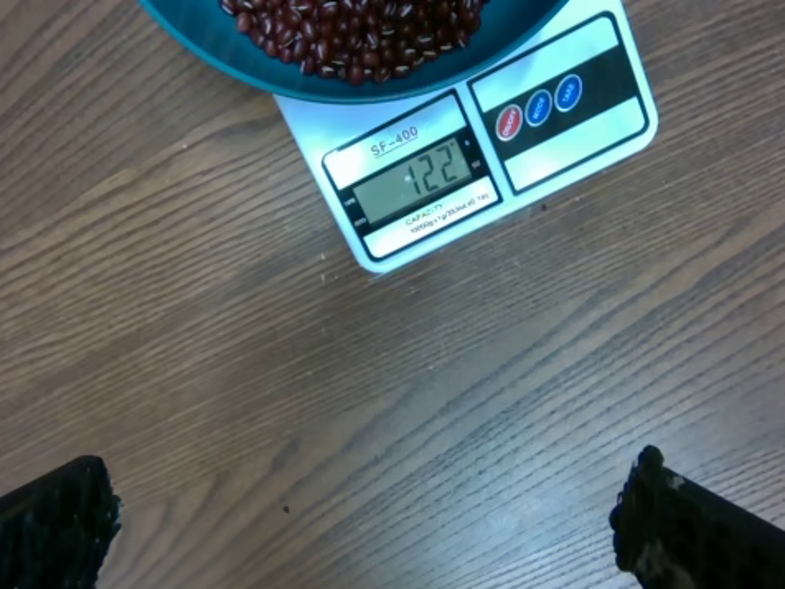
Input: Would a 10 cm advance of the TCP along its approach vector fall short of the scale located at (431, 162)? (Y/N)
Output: Y
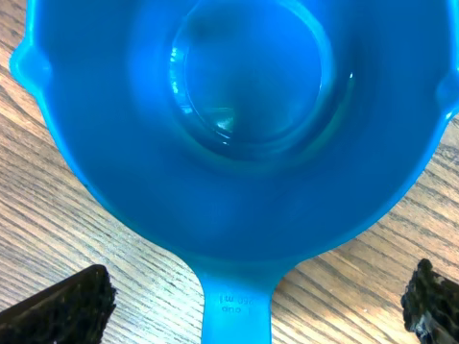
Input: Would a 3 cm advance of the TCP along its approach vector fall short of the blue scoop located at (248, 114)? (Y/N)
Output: Y
